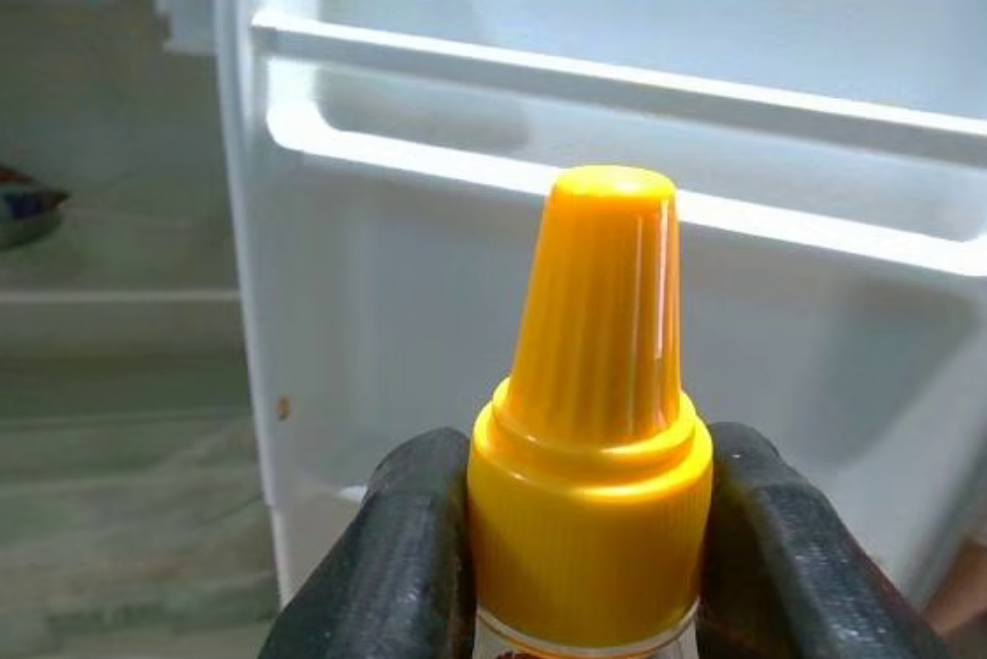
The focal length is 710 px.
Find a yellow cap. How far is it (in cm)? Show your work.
Position in the image: (589, 478)
Opposite edges: (589, 167), (589, 656)
Apparent size = 656 − 167 = 489 px
Real size ≈ 5.2 cm
Depth = focal length × real size ÷ apparent size = 710 × 5.2 ÷ 489 = 7.6 cm
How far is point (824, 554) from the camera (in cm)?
6.6
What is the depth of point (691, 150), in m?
0.292
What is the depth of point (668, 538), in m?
0.075
